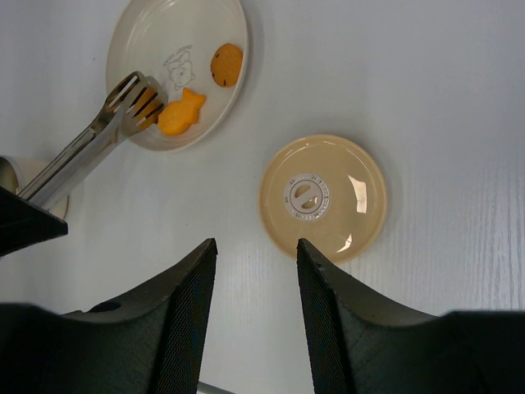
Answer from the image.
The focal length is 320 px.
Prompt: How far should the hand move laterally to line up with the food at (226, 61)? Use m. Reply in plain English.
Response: Laterally, the food at (226, 61) lies away from the gripper tips by 0.03 m to the left.

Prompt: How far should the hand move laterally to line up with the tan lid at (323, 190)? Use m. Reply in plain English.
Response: Laterally, the tan lid at (323, 190) lies away from the gripper tips by 0.06 m to the right.

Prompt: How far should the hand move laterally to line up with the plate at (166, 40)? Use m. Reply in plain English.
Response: Laterally, the plate at (166, 40) lies away from the gripper tips by 0.11 m to the left.

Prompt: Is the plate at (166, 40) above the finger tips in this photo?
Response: Yes.

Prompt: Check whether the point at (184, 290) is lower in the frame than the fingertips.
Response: Yes.

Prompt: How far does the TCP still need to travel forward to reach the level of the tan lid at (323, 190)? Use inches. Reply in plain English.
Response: The tan lid at (323, 190) lies ahead of the gripper tips, along the gripper axis, by 4 in.

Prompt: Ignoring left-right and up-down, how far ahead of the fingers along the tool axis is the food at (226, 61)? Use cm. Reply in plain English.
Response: Moving straight along its axis, the tool tip reaches the level of the food at (226, 61) after 24 cm.

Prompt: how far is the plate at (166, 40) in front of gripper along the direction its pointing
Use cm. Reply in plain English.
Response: The approach depth from the fingertips to the plate at (166, 40) is about 30 cm.

